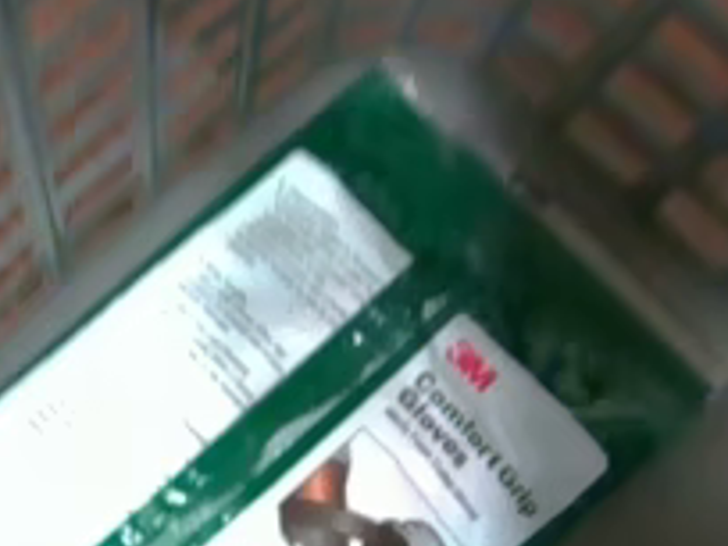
Need depth of pixel column 180, row 5 from the camera.

10.4 inches

If I'm looking through this camera, how far away is pixel column 330, row 347?

13.7 inches

Find the distance between pixel column 526, row 37 and the camera.

14.2 inches

How far into the scene is pixel column 155, row 215, counting from the camera?

13.8 inches

Pixel column 280, row 472 — depth?

13.1 inches

Can you measure pixel column 701, row 401 to pixel column 526, row 37?

4.7 inches

distance from camera to pixel column 701, row 401?

14.7 inches

What's the distance from my viewpoint to pixel column 333, row 23?

13.8 inches

